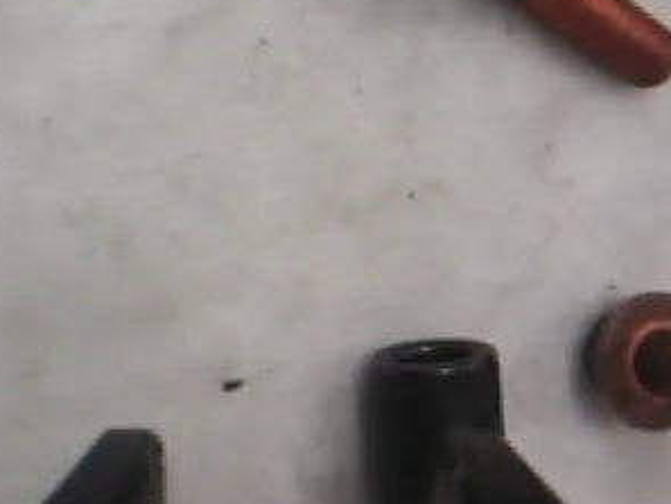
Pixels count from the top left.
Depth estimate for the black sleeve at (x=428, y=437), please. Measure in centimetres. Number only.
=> 14.5
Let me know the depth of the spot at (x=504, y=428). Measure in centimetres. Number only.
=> 16.6
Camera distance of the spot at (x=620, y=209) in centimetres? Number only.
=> 17.0
